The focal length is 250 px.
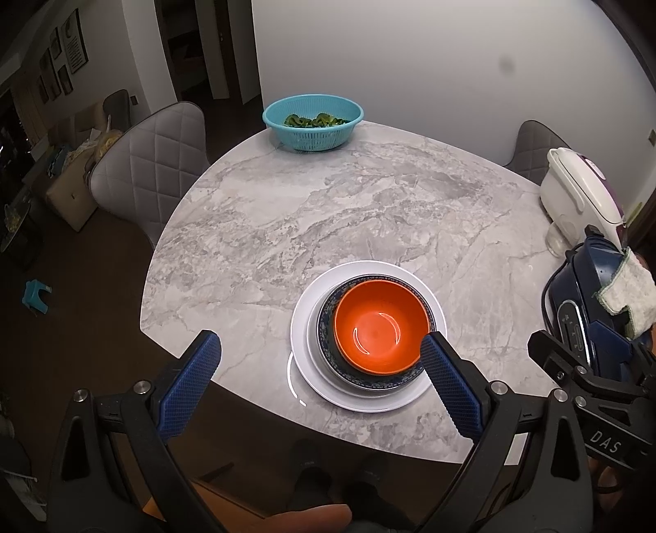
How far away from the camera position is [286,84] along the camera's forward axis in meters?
1.02

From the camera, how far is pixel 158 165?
62.8cm

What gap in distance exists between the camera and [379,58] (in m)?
0.78

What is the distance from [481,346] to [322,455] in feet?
2.77

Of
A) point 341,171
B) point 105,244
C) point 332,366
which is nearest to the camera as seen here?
point 332,366

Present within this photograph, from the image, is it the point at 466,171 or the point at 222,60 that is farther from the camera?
the point at 222,60

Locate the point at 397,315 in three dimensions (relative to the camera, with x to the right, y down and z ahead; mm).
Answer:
(96, 63, 306)

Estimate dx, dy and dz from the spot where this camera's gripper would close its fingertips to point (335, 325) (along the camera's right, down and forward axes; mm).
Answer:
(15, 28, 134)

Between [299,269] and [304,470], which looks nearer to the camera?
[299,269]

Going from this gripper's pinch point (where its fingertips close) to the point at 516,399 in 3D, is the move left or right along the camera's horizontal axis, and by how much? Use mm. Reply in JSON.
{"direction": "right", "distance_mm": 66}

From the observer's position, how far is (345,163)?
566 millimetres

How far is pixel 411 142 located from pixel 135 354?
1.58 m

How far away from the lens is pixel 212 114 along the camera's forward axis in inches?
89.47

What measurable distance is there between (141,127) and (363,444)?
92.8 centimetres

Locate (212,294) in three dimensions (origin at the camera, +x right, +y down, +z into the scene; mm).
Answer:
(-175, 46, 384)

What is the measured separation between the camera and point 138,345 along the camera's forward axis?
3.554 feet

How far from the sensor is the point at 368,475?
0.72 m

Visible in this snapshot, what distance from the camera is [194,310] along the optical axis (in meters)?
0.37

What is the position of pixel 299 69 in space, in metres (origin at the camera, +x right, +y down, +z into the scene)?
(-0.102, -0.922, 0.932)

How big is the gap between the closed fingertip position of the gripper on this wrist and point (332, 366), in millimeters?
159

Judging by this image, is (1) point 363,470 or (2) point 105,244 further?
(2) point 105,244

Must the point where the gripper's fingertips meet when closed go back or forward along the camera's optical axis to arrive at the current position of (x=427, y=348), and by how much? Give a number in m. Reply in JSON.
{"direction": "back", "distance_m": 0.023}

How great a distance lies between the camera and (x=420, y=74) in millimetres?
775

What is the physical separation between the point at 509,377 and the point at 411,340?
218 mm

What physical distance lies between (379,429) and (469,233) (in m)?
0.40

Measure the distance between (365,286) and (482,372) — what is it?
0.24 metres

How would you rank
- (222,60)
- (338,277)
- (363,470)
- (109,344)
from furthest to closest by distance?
(222,60)
(109,344)
(363,470)
(338,277)
